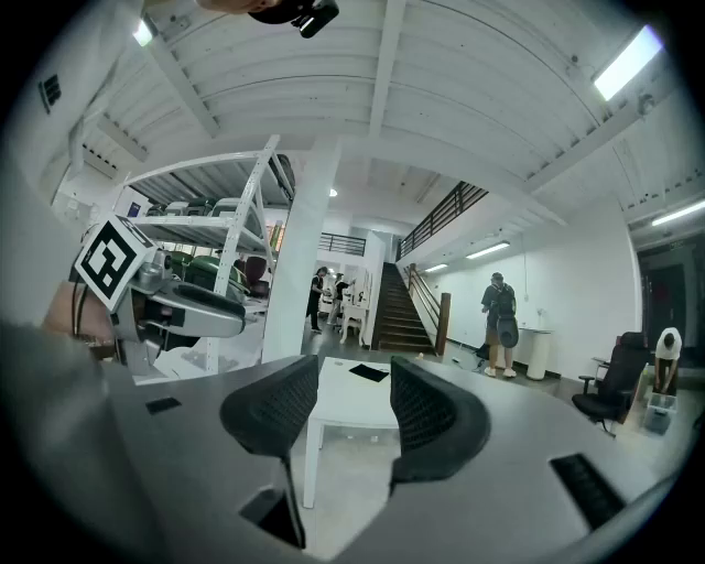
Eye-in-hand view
The camera is separated from the table near 354,405 by 56.2 centimeters.
The additional distance from the camera to the spot at pixel 431,350, beyond the spot at pixel 271,199, is 187.8 centimeters.
The spot at pixel 451,290 lies at roughly 472.2 centimeters from the camera.
